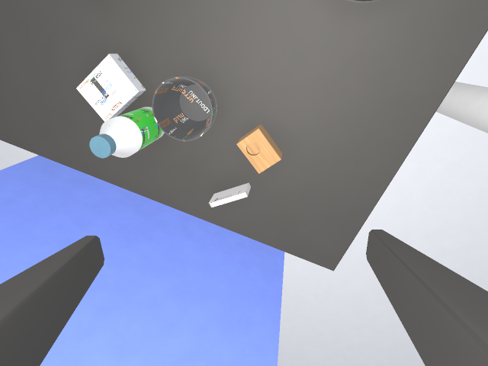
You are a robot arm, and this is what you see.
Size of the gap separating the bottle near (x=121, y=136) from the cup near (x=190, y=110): 22 mm
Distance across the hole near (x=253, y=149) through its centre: 22 mm
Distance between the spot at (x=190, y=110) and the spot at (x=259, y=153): 140 mm
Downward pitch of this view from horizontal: 65 degrees
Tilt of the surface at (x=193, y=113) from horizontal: 0 degrees
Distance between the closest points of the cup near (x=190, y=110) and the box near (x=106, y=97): 50 mm
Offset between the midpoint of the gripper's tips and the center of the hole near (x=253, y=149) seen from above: 87 mm
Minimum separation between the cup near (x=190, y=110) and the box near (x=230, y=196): 118 mm
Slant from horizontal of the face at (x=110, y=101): 0 degrees
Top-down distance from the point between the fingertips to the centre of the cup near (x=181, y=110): 141 mm
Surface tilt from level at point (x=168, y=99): 77 degrees
